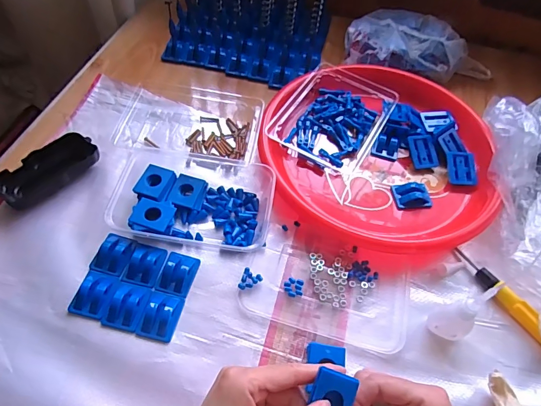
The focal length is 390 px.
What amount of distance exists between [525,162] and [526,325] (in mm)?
168

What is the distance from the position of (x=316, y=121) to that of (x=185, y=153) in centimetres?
18.1

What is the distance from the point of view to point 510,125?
408 mm

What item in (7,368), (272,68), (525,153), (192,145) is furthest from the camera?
(272,68)

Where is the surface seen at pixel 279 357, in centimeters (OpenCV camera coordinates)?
(0.9, 14.3, 35.8)

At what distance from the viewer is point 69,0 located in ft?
2.620

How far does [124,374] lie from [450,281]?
1.114 feet

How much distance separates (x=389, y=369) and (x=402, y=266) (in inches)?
4.23

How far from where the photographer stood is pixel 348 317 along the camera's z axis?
38.6cm

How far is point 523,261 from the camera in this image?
1.215 feet

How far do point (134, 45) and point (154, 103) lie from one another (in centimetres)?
14.6

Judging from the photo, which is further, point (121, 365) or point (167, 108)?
point (167, 108)

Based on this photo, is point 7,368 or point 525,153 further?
point 525,153

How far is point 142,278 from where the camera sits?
390 millimetres

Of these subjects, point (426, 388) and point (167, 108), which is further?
point (167, 108)

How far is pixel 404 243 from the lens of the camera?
1.399ft

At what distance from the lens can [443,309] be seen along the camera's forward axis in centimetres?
36.6

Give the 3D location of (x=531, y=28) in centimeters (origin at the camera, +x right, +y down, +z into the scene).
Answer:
(44.6, -29.9, 65.9)

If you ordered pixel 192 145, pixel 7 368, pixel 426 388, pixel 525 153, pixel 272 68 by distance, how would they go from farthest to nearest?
pixel 272 68, pixel 192 145, pixel 525 153, pixel 7 368, pixel 426 388

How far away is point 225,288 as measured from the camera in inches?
15.55

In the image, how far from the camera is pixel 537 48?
2.196ft

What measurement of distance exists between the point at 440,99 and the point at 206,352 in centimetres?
45.5

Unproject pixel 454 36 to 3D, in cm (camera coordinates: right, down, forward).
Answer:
(28.6, -25.8, 59.7)
